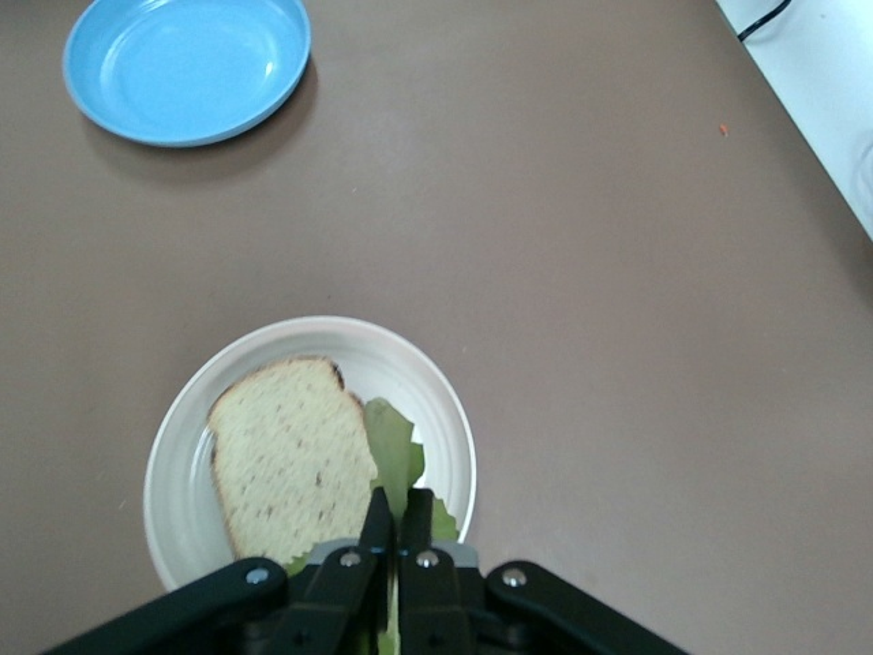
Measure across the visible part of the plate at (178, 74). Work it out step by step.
Real size ≈ 18.8 cm
Edge pixels: (64, 73), (302, 73)
Apparent size = 302 - 64 = 238 px
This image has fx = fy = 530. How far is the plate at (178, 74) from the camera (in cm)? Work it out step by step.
Depth = focal length * real size / apparent size = 530 * 18.8 / 238 = 41.9 cm
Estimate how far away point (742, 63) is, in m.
0.473
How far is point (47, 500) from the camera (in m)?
0.331
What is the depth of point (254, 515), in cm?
32.0
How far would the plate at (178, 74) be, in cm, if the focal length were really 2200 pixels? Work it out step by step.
Depth = focal length * real size / apparent size = 2200 * 18.8 / 238 = 173.8 cm
